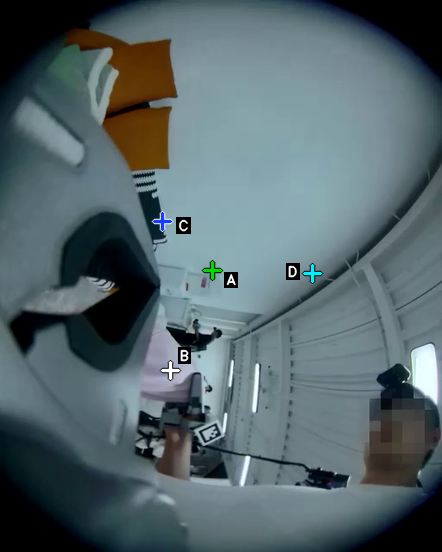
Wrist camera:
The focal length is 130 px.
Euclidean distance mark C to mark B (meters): 1.19
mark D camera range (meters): 1.50
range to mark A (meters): 1.66
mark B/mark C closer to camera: mark B
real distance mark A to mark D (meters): 1.30
